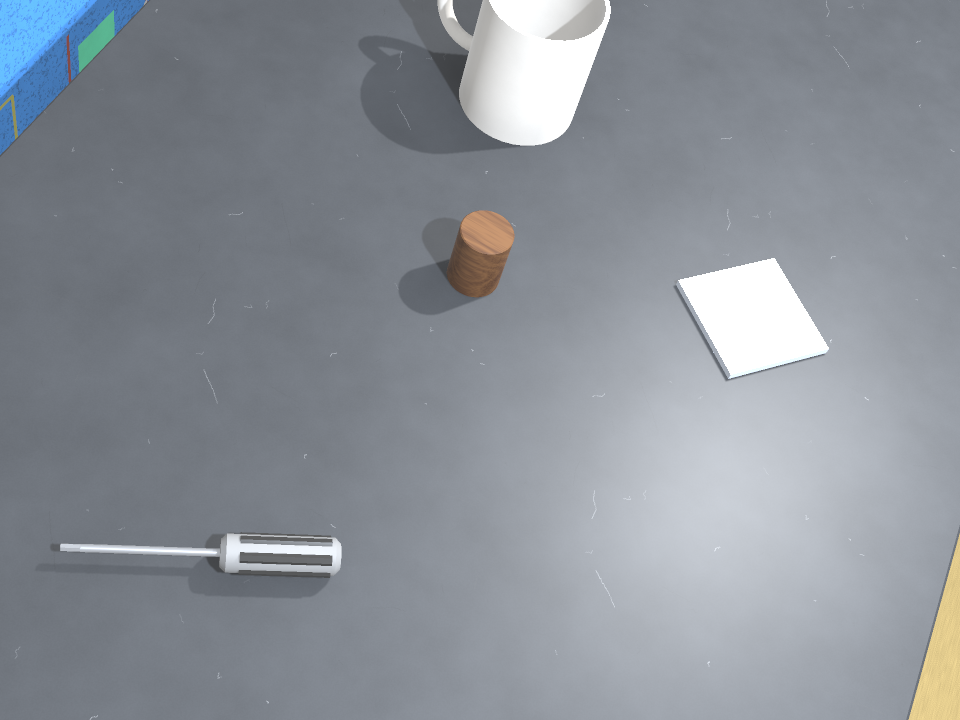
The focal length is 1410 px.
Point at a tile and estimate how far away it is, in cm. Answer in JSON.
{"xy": [751, 317], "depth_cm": 90.2}
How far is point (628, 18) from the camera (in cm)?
104.2
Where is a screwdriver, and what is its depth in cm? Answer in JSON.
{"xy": [251, 554], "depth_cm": 72.8}
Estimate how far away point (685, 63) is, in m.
1.03
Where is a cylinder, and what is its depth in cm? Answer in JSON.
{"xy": [480, 253], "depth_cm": 83.6}
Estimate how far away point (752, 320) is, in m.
0.90
